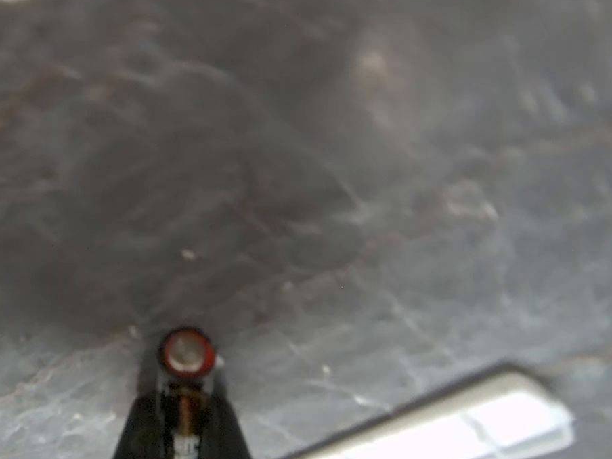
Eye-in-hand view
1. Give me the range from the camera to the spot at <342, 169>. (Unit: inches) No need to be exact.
The spot at <342, 169> sits about 3 inches away.
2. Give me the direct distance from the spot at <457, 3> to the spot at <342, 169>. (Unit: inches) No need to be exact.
Looks like 1 inch.
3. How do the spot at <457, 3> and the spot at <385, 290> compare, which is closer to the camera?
The nearer one is the spot at <457, 3>.
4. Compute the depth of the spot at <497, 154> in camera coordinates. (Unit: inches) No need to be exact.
That's 3 inches.
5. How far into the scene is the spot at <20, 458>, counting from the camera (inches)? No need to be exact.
Close to 4 inches.
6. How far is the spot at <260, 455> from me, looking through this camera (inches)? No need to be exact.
Approximately 5 inches.
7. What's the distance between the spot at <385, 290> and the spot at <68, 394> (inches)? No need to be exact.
Somewhere around 3 inches.
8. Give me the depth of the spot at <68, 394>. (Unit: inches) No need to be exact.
I'd estimate 4 inches.
